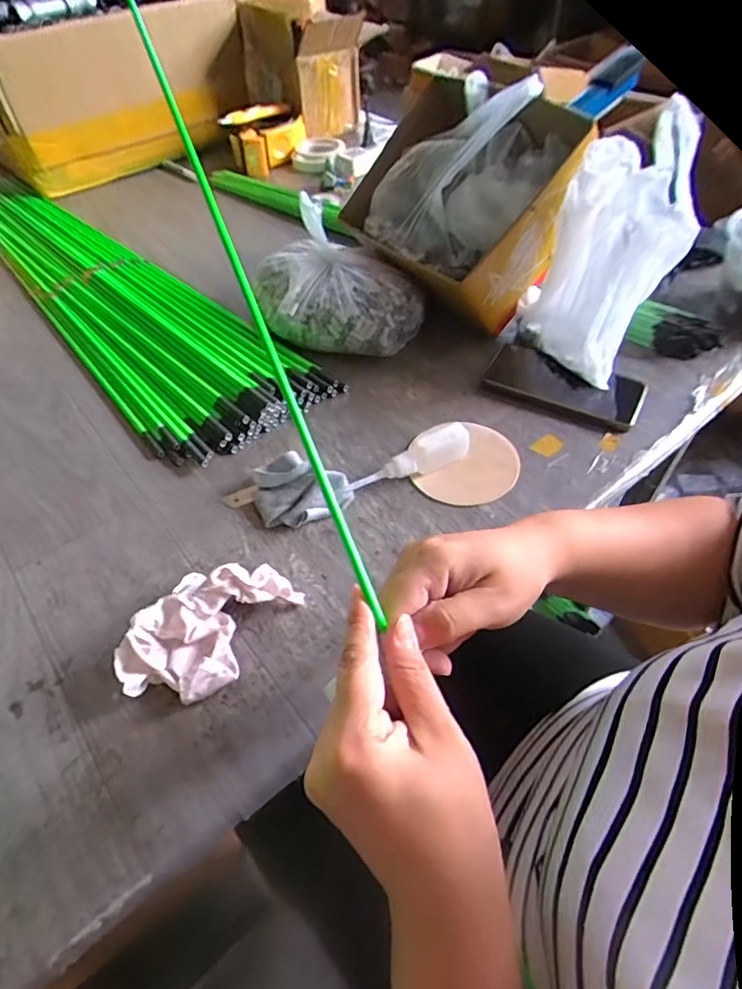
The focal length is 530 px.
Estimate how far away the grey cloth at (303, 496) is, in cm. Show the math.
Edges: (254, 497), (354, 497)
True span ≈ 9.1 cm
Span in the image = 354 - 254 = 100 px
Depth = focal length * true span / span in the image = 530 * 9.1 / 100 = 48.2 cm
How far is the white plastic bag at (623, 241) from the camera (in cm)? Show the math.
Edges: (689, 101), (558, 363)
True span ≈ 29.2 cm
Span in the image = sqrt((689 - 558)^2 + (363 - 101)^2) = 293 px
Depth = focal length * true span / span in the image = 530 * 29.2 / 293 = 52.8 cm
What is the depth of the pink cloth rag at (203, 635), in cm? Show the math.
Edges: (123, 694), (280, 574)
True span ≈ 14.7 cm
Span in the image = sqrt((280 - 123)^2 + (694 - 574)^2) = 198 px
Depth = focal length * true span / span in the image = 530 * 14.7 / 198 = 39.3 cm
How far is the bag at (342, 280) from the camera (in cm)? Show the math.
Edges: (275, 252), (396, 354)
True span ≈ 18.3 cm
Span in the image = sqrt((396 - 275)^2 + (354 - 252)^2) = 158 px
Depth = focal length * true span / span in the image = 530 * 18.3 / 158 = 61.4 cm
